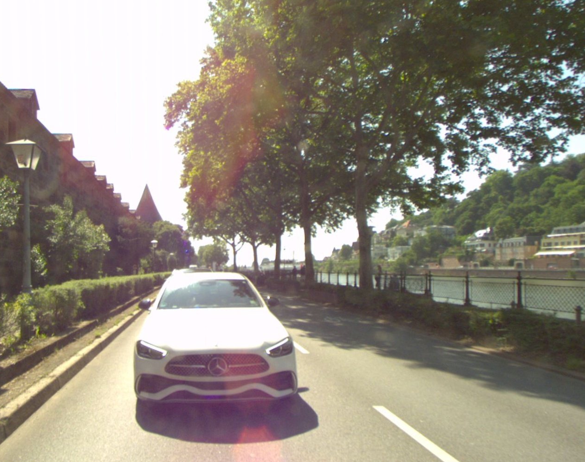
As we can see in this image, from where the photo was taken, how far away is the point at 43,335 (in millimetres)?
6572

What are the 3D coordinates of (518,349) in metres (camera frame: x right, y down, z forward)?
(3.90, 2.21, 8.70)

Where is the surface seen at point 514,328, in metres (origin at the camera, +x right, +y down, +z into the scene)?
(3.88, 1.84, 8.85)

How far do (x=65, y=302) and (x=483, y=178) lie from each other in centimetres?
2138

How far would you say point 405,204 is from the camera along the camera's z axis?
3211cm

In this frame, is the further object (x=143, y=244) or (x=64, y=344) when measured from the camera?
(x=143, y=244)

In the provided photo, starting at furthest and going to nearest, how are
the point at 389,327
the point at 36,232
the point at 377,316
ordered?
the point at 36,232 > the point at 377,316 > the point at 389,327

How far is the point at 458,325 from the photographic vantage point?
413 inches

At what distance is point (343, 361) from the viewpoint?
772 centimetres

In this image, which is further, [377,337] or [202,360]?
[377,337]

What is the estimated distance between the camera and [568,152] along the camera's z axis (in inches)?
815

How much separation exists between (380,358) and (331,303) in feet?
35.9

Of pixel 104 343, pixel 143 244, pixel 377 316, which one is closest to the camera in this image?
pixel 104 343

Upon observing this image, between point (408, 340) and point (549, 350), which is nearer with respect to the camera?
point (549, 350)

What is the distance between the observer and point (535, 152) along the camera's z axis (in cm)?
2139

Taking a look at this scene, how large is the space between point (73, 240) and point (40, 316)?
40.6 ft

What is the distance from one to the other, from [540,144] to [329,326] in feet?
45.2

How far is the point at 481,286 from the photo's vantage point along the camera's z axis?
16.7 m

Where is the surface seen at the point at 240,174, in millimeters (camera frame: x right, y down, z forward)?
(-4636, -4609, 35519)

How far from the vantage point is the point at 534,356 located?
8.36 metres

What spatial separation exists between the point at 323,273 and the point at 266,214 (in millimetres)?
18149

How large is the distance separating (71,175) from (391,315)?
22021 millimetres

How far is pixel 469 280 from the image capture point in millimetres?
17365
